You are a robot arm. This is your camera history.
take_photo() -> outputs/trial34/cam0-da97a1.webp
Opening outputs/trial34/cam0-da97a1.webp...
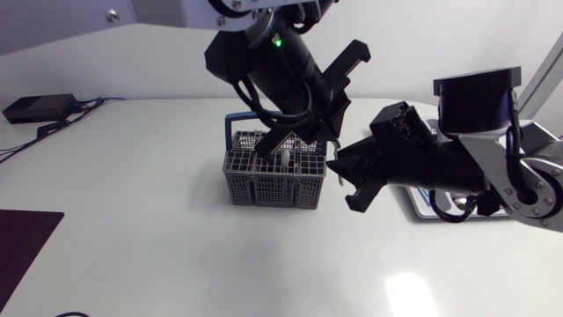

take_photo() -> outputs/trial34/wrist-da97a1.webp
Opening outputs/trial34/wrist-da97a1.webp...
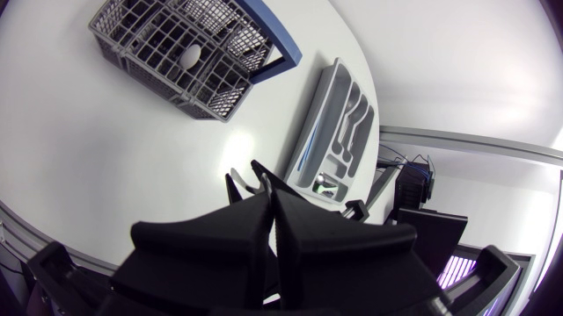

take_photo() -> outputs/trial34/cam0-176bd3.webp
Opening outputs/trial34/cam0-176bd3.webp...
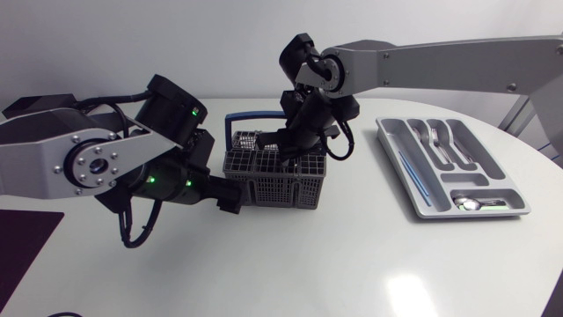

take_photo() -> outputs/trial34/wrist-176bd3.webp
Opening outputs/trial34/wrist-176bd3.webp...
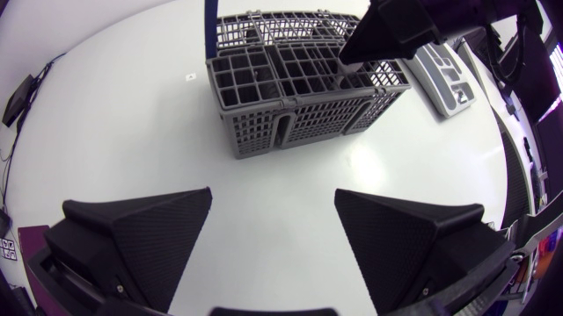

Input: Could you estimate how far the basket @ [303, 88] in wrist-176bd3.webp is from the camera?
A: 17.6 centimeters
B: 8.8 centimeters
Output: A
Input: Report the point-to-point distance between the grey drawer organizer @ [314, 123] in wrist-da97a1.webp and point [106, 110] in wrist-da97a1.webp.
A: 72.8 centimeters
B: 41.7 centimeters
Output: B
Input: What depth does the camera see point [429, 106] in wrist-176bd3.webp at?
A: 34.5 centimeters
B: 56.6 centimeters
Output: A
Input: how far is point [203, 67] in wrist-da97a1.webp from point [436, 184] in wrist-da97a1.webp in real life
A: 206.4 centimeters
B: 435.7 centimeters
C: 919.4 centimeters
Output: A
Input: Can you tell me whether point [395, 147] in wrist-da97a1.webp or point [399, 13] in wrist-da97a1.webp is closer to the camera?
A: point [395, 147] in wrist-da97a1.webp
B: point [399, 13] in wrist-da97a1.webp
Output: B
